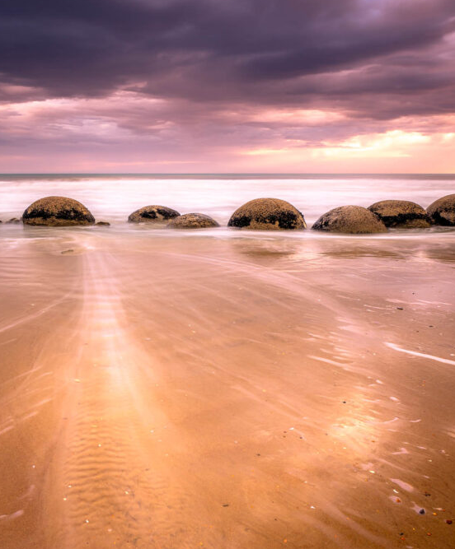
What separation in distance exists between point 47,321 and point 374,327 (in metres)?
3.21

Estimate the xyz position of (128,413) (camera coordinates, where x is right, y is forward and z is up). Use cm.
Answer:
(-62, 268, -86)

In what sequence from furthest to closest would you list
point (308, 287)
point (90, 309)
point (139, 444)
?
point (308, 287), point (90, 309), point (139, 444)

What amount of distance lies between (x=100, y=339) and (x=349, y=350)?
2145 millimetres

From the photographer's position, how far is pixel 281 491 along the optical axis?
6.90ft

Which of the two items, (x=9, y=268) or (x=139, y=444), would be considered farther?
(x=9, y=268)

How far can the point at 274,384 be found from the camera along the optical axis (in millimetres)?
3137

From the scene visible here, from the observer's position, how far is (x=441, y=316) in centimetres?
485

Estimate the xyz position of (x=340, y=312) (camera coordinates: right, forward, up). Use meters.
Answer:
(1.19, 4.91, -0.41)

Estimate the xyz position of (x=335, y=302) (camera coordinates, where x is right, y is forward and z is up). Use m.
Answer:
(1.24, 5.31, -0.33)

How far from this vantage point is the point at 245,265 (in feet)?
24.9

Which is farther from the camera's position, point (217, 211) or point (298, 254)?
point (217, 211)

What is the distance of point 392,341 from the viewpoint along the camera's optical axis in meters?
4.04

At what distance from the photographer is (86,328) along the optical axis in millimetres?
4102

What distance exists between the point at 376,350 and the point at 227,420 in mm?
1723

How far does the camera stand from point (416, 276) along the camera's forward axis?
6874 mm

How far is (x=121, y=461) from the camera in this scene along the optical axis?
224 cm

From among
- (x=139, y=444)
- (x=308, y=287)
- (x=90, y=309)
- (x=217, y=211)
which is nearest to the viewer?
(x=139, y=444)

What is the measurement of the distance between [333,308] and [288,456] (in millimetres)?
2898

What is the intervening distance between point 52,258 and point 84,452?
242 inches

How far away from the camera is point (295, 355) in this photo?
3665 mm

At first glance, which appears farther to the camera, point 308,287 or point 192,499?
point 308,287

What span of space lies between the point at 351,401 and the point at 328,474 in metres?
0.79
